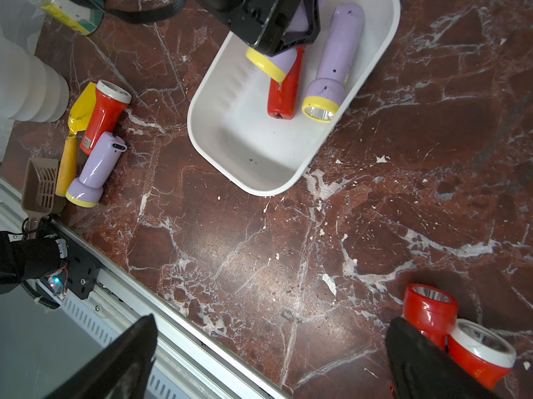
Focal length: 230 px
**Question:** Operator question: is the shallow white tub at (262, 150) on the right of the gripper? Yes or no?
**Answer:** no

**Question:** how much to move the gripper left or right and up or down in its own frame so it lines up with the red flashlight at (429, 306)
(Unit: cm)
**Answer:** right by 15.7 centimeters, down by 10.8 centimeters

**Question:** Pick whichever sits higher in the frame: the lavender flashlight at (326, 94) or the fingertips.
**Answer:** the lavender flashlight at (326, 94)

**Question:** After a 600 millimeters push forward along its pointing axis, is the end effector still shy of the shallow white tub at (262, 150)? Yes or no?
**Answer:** no

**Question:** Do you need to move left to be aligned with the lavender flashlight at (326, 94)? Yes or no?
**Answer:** no

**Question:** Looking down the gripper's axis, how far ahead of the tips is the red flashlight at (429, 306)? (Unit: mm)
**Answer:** 97 millimeters

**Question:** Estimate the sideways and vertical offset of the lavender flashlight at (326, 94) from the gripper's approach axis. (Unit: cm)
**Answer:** right by 6.2 centimeters, up by 6.5 centimeters

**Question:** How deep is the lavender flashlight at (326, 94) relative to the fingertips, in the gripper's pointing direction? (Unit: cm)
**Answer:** 21.6 centimeters

